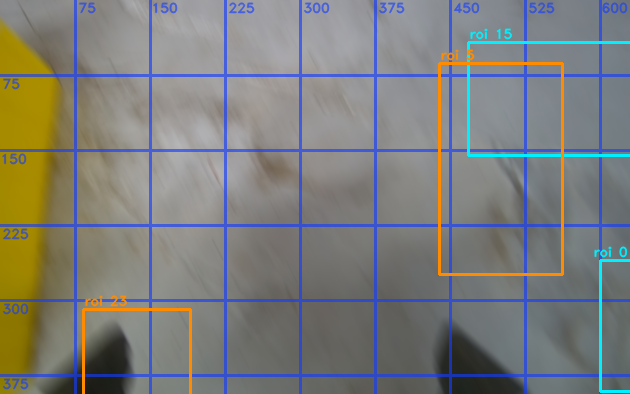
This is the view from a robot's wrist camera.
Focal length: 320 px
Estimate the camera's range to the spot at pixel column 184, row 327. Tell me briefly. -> 0.169 m or so.
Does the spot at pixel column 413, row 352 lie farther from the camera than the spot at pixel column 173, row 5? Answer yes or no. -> no
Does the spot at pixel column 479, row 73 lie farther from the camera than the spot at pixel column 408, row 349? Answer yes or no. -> yes
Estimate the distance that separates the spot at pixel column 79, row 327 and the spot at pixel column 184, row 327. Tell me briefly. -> 0.062 m or so.
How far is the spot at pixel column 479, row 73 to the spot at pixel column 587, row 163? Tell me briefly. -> Just about 0.074 m.
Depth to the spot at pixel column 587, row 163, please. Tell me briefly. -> 0.184 m.
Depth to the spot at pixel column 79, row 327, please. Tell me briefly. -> 0.173 m, roughly.
